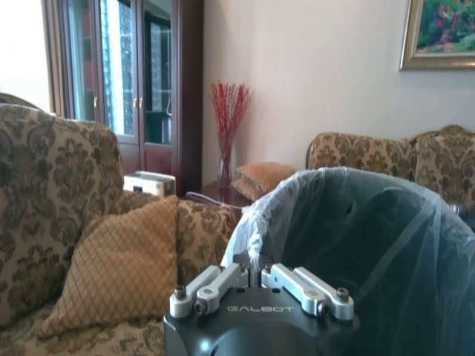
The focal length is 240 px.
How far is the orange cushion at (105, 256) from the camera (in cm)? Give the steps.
Actual span ≈ 39.3 cm
Edges: (99, 218), (117, 322)
Span in pixels = √((117 − 99)² + (322 − 218)²) = 106 px
Distance from the camera = focal length × actual span / span in pixels = 240 × 39.3 / 106 = 89.0 cm
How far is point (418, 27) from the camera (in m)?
1.887
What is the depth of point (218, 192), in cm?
215.5
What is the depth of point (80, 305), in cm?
81.4
